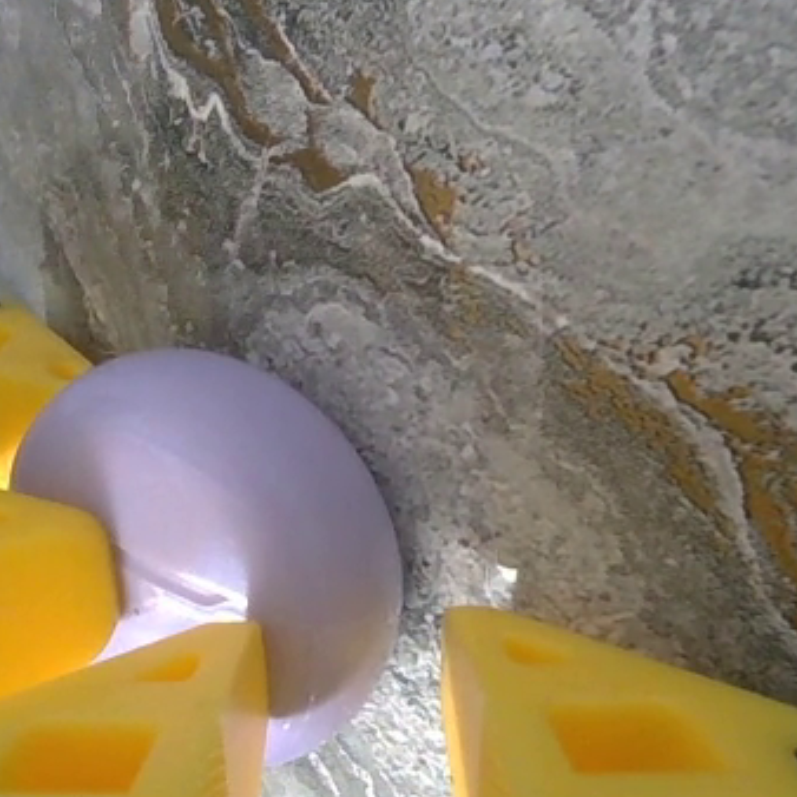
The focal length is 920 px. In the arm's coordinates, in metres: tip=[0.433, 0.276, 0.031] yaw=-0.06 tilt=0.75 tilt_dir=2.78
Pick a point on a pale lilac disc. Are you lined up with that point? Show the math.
Pale lilac disc: pixel (218, 496)
Where the gripper would land if it went straight down: (355, 650)
Offset right in the image ≈ -0.013 m
Offset up in the image ≈ 0.015 m
Image right, in the arm's axes = (cos(yaw), sin(yaw)) = (cos(-0.06), sin(-0.06)) = (0.998, -0.060)
Image up, in the arm's axes = (-sin(yaw), cos(yaw)) = (0.060, 0.998)
Move = offset right × image right + offset up × image up = -0.013 × (0.998, -0.060) + 0.015 × (0.060, 0.998) = (-0.012, 0.016) m
Goal = tip + move = (0.433, 0.276) + (-0.012, 0.016) = (0.421, 0.292) m
Distance to move = √((-0.012)² + 0.016²) = 0.02000 m
Lined up (within 0.02 m)? 0.02000 ≥ 0.02, so no
